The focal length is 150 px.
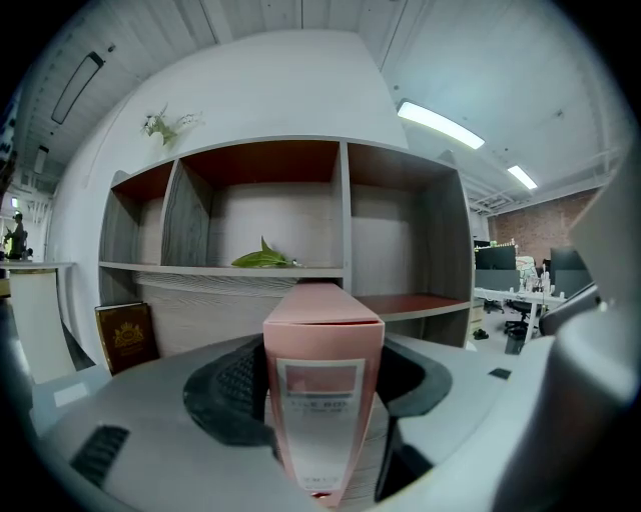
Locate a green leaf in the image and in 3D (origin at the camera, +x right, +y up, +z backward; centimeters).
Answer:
(263,259), at (-9.2, 0.0, -24.5)

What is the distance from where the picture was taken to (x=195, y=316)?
12.34 inches

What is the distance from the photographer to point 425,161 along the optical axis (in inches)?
8.88

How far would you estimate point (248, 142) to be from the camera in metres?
0.200

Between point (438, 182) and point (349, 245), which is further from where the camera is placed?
point (438, 182)

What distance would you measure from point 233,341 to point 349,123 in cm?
56.3

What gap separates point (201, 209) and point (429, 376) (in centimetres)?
43.7

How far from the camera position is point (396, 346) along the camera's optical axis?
80 millimetres

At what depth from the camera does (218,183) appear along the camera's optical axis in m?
0.312

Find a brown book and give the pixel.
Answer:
(126, 336)

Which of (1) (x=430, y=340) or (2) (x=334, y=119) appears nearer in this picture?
(1) (x=430, y=340)

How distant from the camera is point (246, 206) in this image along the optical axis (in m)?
0.332

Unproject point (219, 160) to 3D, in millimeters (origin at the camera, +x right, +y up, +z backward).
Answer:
(-192, 192, -231)

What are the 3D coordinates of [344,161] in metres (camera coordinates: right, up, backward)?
(0.039, 0.150, -0.206)

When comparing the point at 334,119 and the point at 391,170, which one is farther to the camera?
the point at 334,119

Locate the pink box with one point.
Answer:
(324,329)

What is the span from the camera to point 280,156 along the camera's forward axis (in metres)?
0.244

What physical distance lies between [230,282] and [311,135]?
1.082 ft

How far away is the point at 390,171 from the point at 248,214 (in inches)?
13.03

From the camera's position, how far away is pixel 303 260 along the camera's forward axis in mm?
333
